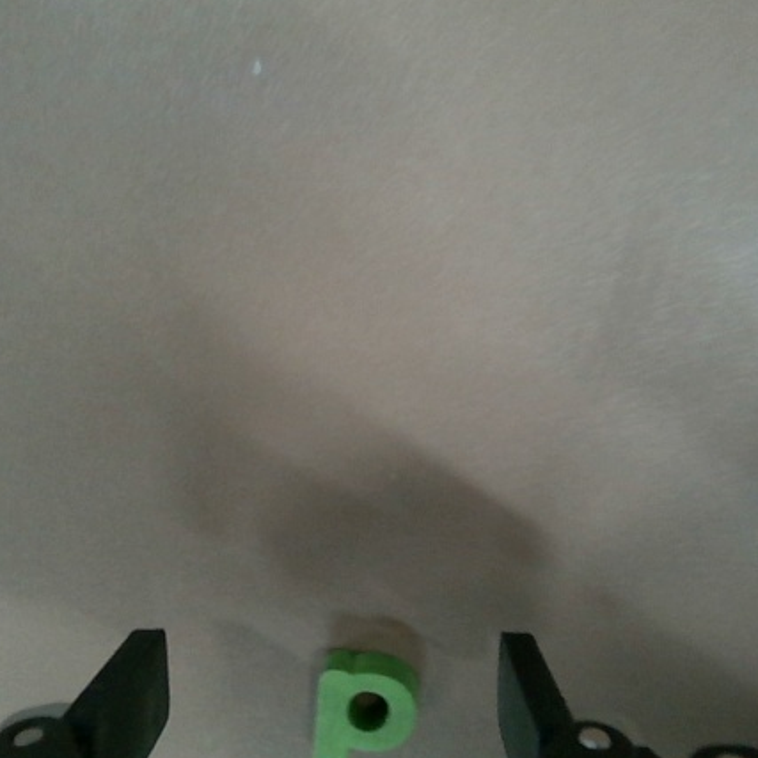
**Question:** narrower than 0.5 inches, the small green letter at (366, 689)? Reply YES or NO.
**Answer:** NO

